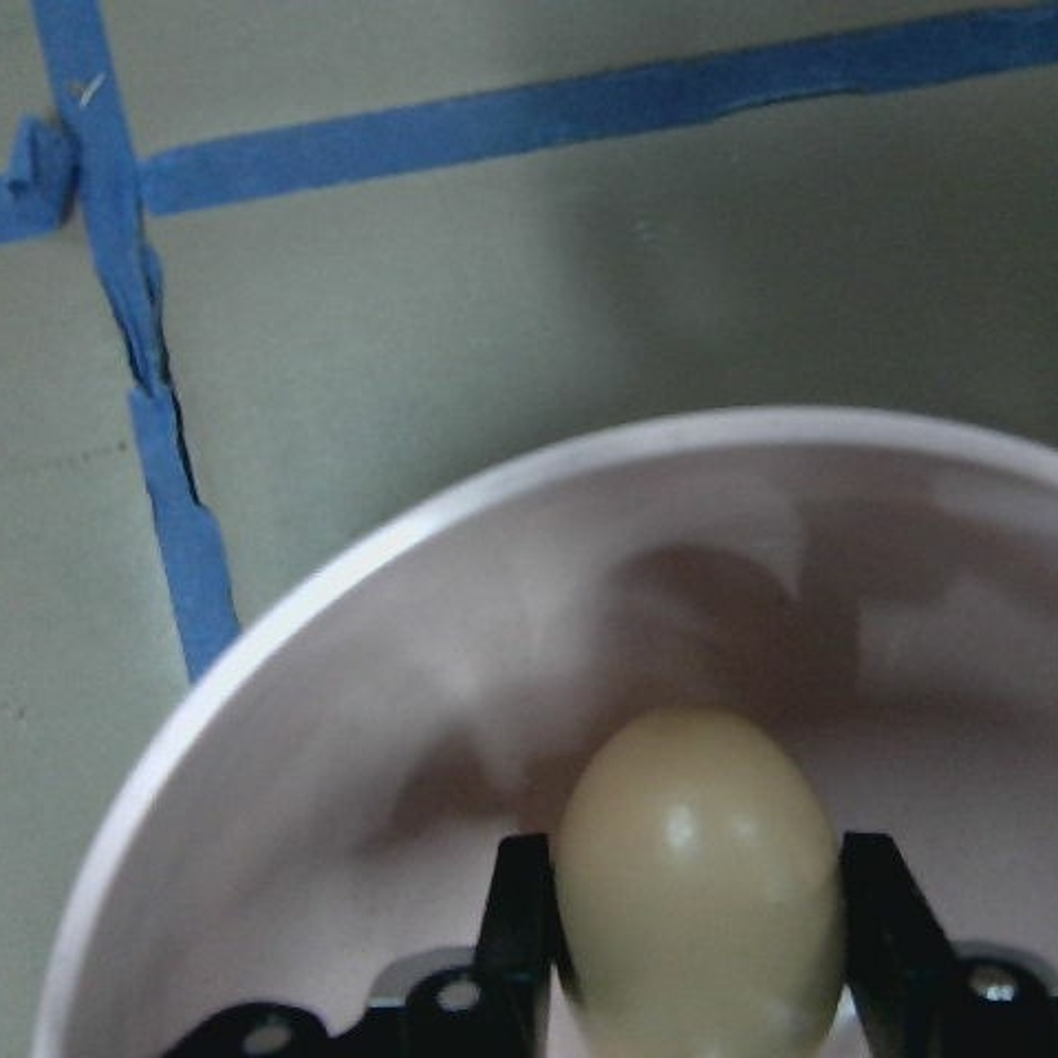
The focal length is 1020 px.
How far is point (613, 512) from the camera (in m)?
0.137
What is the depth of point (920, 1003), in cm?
11.2
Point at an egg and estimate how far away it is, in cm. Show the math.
Position in the image: (699, 891)
Edge pixels: (556, 882), (838, 882)
Apparent size = 838 - 556 = 282 px
True size ~ 3.9 cm
Distance = focal length * true size / apparent size = 1020 * 3.9 / 282 = 14.1 cm
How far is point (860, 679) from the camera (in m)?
0.158
